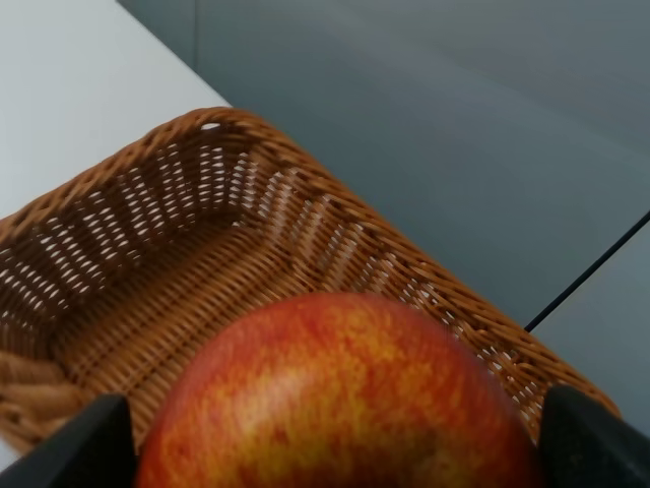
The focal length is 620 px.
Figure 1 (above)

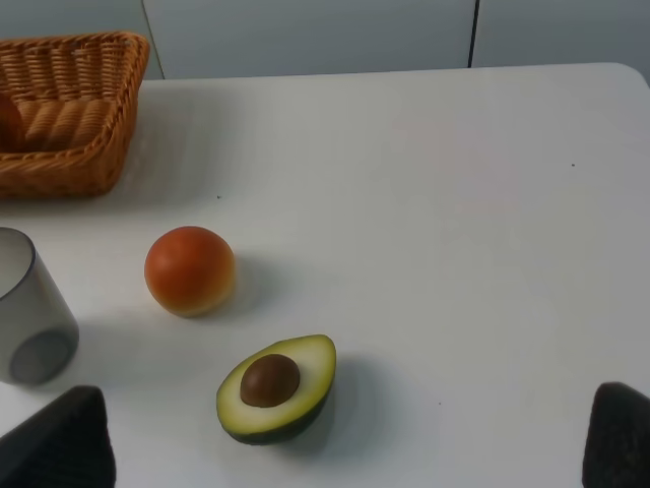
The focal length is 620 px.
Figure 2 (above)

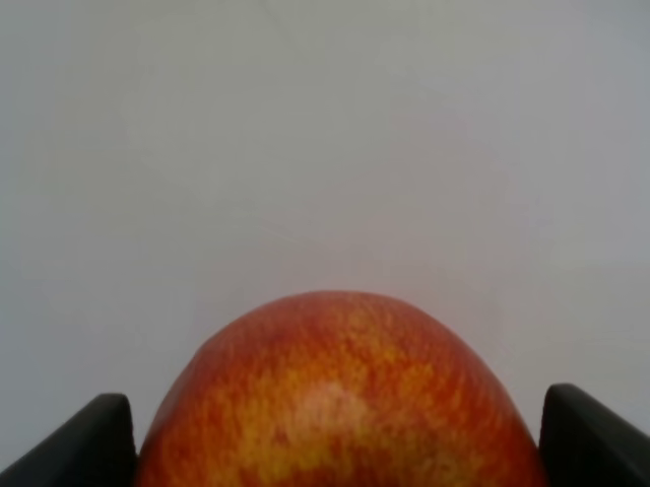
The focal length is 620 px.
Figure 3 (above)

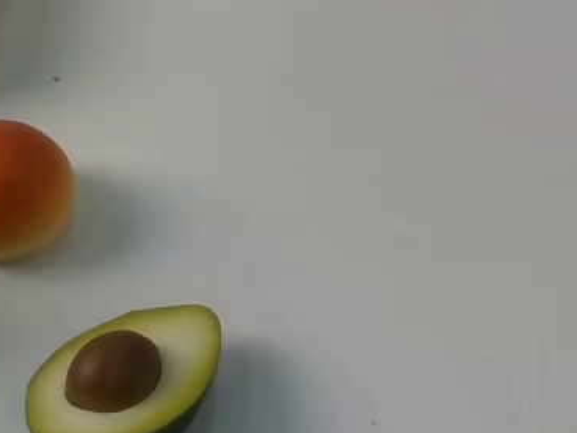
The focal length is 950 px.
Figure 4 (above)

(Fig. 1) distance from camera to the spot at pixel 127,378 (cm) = 35
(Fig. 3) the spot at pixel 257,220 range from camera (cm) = 16
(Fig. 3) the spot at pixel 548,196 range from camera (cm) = 15
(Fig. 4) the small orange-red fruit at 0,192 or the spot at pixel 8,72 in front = small orange-red fruit at 0,192
